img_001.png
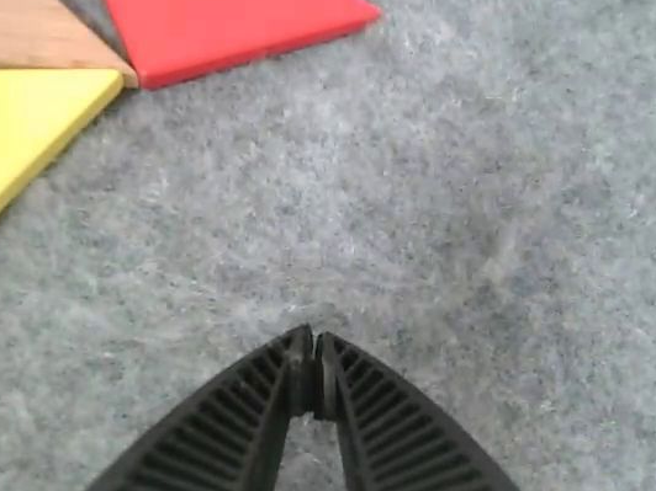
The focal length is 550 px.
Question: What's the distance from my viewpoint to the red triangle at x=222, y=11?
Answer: 146 millimetres

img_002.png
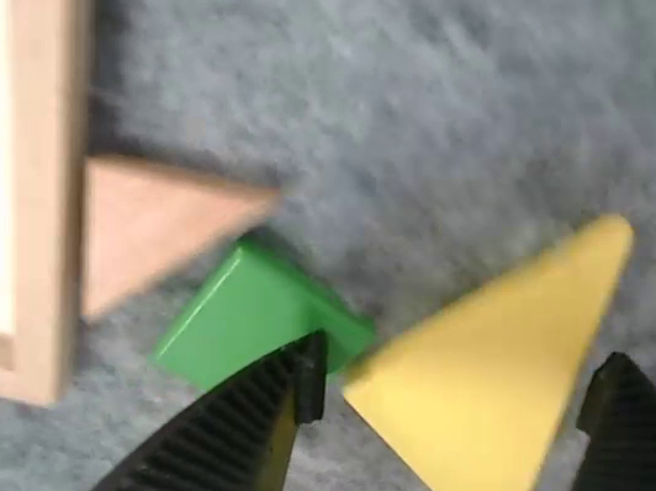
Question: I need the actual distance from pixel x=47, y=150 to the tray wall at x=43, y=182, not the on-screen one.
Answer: 6 millimetres

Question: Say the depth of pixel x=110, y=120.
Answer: 106 millimetres

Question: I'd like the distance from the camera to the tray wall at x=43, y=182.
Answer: 101 millimetres

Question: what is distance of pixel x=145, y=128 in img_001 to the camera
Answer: 144 millimetres

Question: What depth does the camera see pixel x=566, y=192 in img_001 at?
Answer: 173 millimetres

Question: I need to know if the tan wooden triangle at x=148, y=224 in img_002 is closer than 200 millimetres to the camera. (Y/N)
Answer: Y

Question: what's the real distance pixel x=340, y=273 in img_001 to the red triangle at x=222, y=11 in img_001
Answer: 75 millimetres

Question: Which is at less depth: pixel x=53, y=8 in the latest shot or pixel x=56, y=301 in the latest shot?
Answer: pixel x=53, y=8 in the latest shot

